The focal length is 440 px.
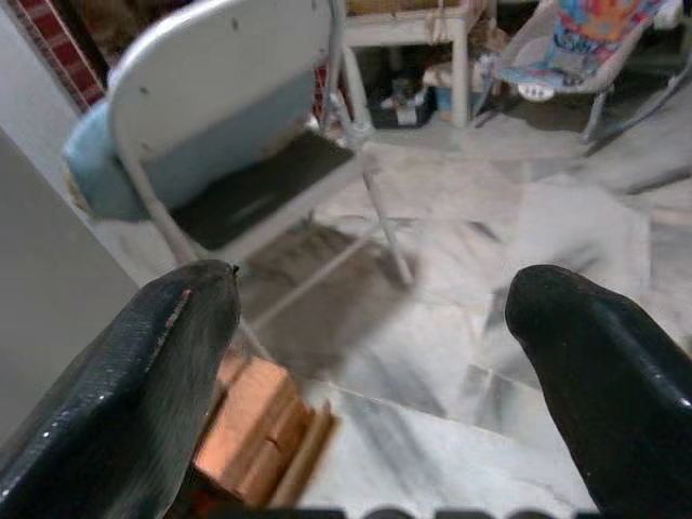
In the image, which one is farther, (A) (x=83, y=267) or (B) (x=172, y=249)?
(B) (x=172, y=249)

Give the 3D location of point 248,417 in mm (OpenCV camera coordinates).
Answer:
(-169, 264, 733)

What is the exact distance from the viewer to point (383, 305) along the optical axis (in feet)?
3.55

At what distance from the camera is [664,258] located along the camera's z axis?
992 millimetres

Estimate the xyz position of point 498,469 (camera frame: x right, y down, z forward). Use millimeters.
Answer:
(264, 372, 776)

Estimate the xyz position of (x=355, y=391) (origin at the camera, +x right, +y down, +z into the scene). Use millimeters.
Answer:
(12, 281, 937)

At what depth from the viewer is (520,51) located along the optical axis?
4.708 feet

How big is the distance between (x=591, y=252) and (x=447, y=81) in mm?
808

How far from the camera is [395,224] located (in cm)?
128.1

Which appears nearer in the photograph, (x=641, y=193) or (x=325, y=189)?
(x=325, y=189)

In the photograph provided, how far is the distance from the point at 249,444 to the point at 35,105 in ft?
2.45

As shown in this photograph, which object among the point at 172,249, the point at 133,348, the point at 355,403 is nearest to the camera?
the point at 133,348

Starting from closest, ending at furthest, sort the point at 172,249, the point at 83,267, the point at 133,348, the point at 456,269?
the point at 133,348
the point at 83,267
the point at 172,249
the point at 456,269

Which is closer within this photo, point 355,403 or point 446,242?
point 355,403

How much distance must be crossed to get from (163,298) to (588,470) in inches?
3.01

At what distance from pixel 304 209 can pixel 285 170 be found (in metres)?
0.10

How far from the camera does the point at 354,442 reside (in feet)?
2.83

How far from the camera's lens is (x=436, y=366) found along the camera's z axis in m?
0.94

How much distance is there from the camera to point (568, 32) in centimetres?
146.3

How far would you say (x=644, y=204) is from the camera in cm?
111.8

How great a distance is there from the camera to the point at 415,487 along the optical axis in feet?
2.58

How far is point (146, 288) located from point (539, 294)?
3.04 inches

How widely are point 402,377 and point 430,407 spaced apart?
8.6 centimetres
